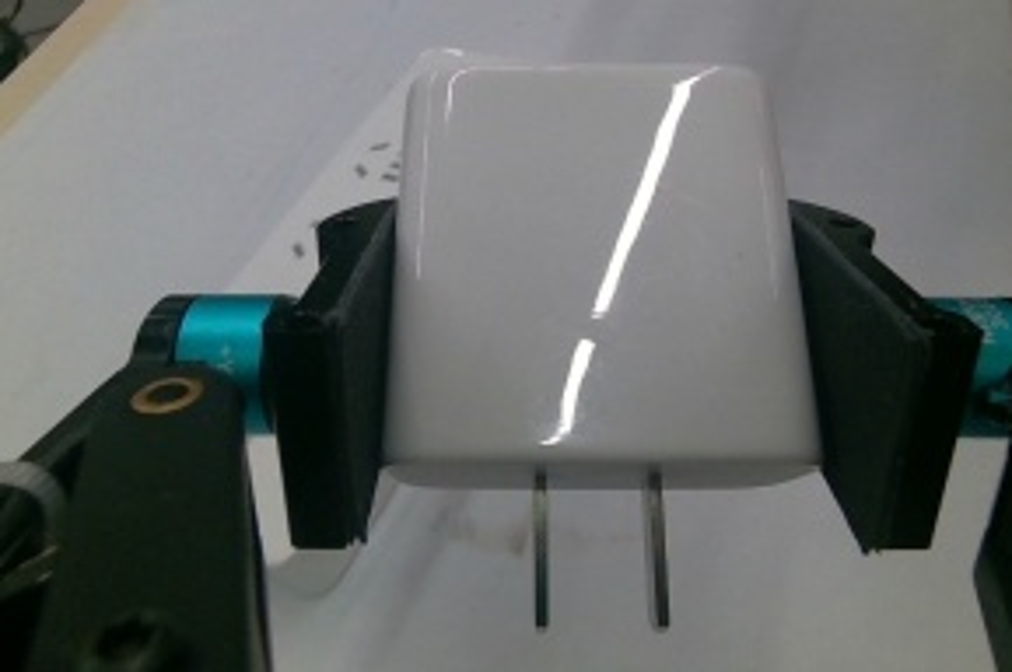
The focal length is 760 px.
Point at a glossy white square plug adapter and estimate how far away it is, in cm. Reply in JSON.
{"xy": [597, 351], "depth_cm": 9.0}
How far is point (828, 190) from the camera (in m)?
0.274
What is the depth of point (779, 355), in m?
0.090
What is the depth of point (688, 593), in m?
0.202
